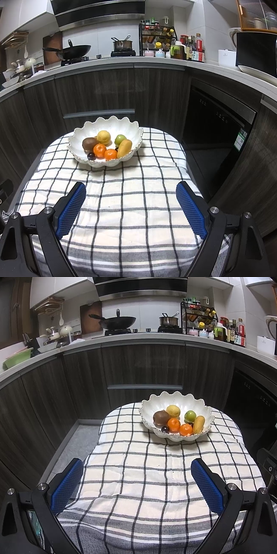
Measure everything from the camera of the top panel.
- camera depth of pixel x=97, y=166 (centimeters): 38.9
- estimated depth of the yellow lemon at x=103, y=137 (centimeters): 48.5
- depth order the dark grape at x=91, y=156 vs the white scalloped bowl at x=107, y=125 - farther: white scalloped bowl
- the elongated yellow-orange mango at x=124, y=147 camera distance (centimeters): 42.3
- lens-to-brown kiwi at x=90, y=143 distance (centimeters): 45.4
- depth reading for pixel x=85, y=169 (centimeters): 41.7
